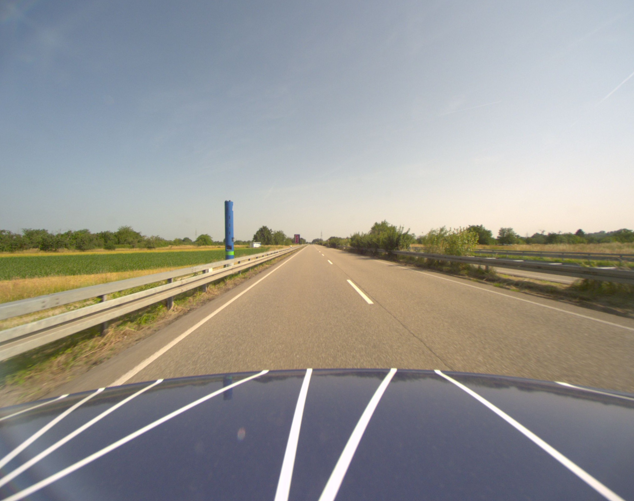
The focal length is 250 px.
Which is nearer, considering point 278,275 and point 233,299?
point 233,299

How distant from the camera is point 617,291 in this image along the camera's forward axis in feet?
20.1

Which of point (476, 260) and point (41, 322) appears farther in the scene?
point (476, 260)

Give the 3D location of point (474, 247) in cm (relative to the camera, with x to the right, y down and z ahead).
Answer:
(726, -13, 1172)

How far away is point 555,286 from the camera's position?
28.8 ft

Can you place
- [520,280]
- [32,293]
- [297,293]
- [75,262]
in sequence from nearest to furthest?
[297,293] → [520,280] → [32,293] → [75,262]

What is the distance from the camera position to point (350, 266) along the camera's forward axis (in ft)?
52.6

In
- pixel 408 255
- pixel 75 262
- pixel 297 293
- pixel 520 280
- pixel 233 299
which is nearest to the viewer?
pixel 233 299

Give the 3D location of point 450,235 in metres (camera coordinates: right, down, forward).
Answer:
(6.75, -0.78, 12.74)

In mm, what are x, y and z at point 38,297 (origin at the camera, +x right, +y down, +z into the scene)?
(-12216, 2043, 10622)

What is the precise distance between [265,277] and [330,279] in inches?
138

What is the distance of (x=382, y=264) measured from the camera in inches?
674

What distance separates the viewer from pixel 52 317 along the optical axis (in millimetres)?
3260

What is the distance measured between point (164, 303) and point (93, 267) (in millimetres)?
34169

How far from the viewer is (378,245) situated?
26221 millimetres

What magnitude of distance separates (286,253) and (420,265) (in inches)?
830

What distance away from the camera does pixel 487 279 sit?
9983 mm

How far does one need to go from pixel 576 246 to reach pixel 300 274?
43.6 metres

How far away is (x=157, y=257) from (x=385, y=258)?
44.5m

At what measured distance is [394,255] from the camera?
21155 mm

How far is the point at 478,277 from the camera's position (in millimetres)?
10592

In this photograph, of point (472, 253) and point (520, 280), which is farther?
point (472, 253)

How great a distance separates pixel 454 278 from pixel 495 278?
155cm
